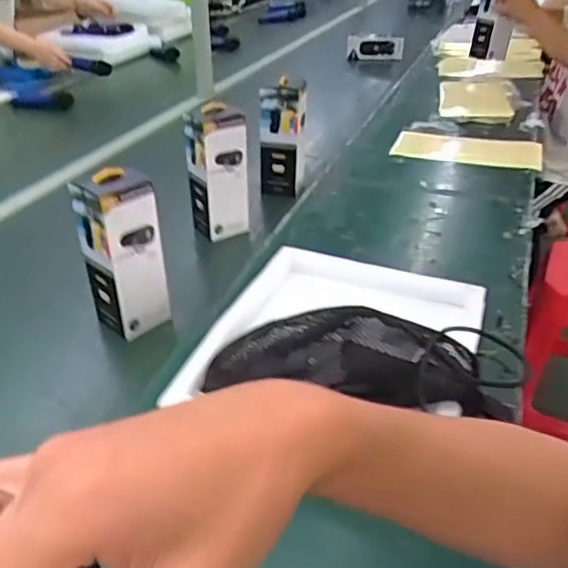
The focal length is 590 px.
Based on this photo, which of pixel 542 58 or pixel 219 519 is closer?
pixel 219 519

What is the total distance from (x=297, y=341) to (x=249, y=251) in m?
0.455

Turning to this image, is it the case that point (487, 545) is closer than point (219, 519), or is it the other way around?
point (219, 519)

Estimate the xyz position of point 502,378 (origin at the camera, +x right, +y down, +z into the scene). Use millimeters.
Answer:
(261, 114, 714)

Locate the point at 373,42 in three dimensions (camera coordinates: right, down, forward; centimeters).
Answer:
(34.6, -93.8, 237.1)

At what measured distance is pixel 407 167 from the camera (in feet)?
4.288

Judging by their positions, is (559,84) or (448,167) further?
(559,84)

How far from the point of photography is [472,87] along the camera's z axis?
1.980 metres

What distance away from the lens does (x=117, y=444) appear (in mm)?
185

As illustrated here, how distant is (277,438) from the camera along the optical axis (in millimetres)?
204

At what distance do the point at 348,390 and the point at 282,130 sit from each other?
0.649m

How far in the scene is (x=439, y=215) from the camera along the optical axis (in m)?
1.090

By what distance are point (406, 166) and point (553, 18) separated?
135.3 centimetres

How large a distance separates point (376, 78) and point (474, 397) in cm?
171.9

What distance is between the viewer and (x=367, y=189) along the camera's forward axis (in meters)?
1.171

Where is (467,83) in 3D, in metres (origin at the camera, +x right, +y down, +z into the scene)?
(0.594, -0.648, 1.985)

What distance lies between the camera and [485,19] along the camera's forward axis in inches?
74.56

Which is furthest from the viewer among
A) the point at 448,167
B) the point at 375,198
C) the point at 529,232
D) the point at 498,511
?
the point at 448,167

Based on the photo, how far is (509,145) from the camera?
4.708 feet

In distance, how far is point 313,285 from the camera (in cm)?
82.2

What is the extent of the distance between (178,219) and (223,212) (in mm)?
601

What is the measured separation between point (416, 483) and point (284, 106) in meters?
0.930

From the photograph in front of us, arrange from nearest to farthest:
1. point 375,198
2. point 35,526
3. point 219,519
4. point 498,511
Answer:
point 35,526
point 219,519
point 498,511
point 375,198
